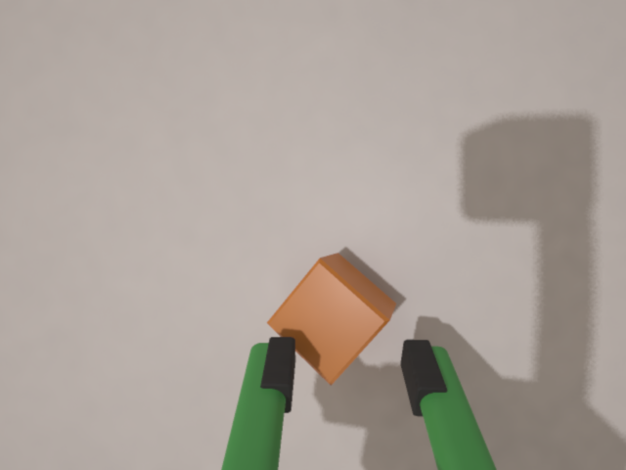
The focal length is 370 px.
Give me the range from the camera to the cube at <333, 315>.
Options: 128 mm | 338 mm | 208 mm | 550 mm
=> 128 mm
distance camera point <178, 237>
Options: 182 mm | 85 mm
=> 182 mm
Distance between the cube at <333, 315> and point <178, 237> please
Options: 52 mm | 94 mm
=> 94 mm
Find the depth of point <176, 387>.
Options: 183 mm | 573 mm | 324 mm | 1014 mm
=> 183 mm
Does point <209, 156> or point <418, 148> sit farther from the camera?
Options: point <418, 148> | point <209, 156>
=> point <209, 156>
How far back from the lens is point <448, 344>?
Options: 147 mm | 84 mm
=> 147 mm
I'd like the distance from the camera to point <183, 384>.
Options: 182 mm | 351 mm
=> 182 mm
